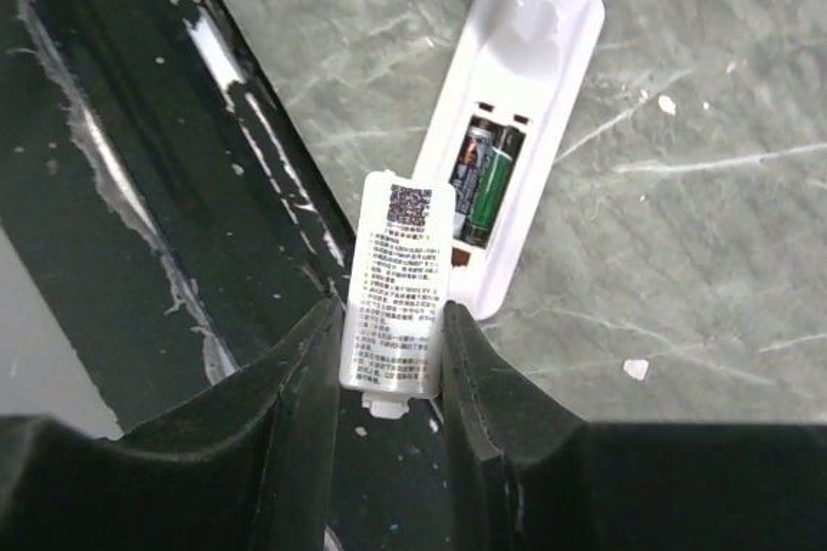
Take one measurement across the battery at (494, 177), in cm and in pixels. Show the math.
Real size ≈ 4.5 cm
Endpoints: (473, 244), (511, 128)
Apparent size = √((511 − 473)² + (244 − 128)²) = 122 px
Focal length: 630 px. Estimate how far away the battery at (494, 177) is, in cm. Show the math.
Distance = focal length × real size / apparent size = 630 × 4.5 / 122 = 23.2 cm
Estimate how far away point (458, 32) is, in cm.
24.8
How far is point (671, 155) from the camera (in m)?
0.248
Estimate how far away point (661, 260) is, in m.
0.250
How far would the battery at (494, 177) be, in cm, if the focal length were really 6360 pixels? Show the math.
Distance = focal length × real size / apparent size = 6360 × 4.5 / 122 = 234.6 cm
